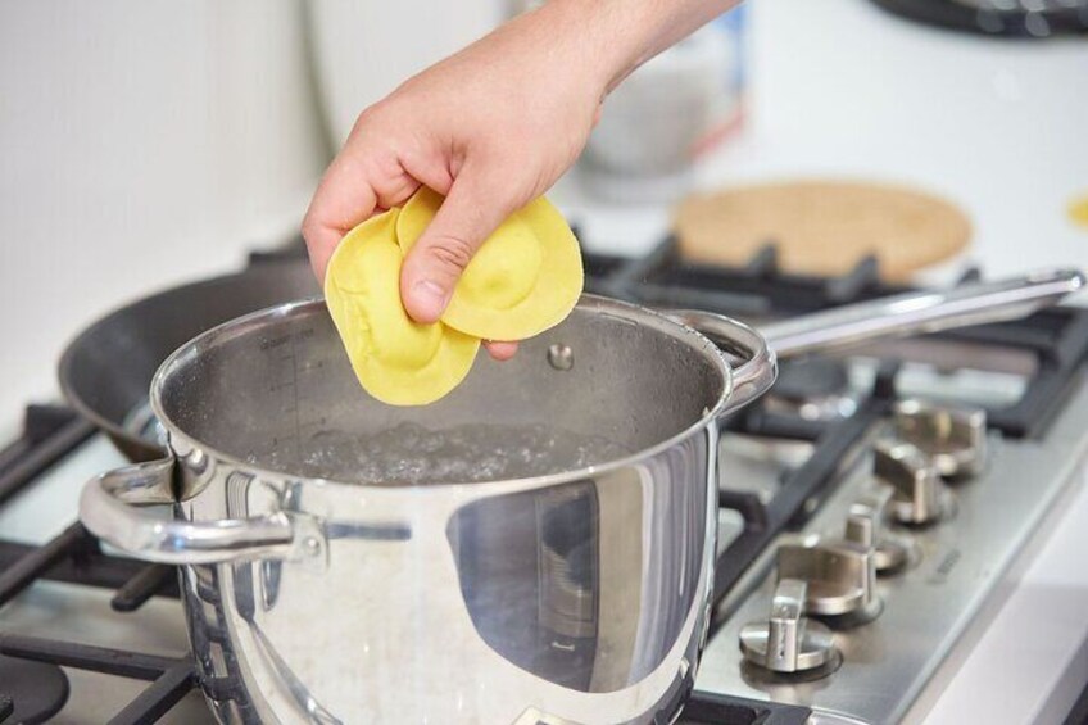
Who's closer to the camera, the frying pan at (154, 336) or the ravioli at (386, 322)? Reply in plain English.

Closer: the ravioli

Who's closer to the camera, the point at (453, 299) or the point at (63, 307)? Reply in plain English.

Closer: the point at (453, 299)

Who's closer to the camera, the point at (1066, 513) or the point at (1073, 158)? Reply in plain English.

Closer: the point at (1066, 513)

